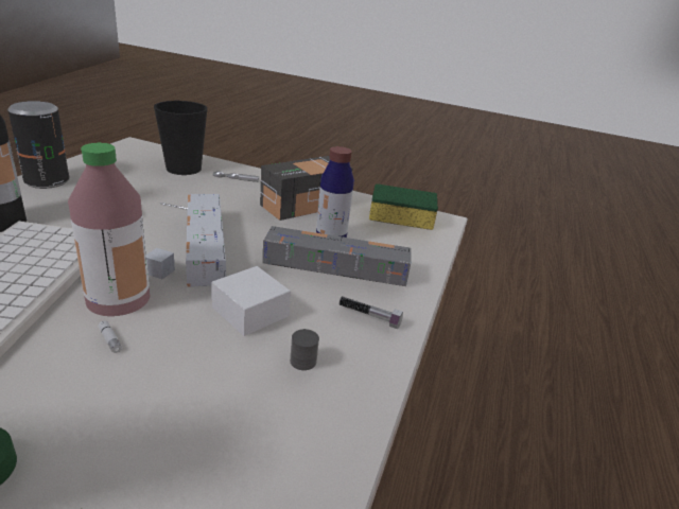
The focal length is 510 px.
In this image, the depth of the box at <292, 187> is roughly 77.6 centimetres.
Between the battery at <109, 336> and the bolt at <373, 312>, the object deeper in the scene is the bolt.
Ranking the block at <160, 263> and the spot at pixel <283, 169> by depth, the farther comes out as the spot at pixel <283, 169>.
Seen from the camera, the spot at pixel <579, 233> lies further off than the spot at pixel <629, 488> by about 127.1 centimetres.
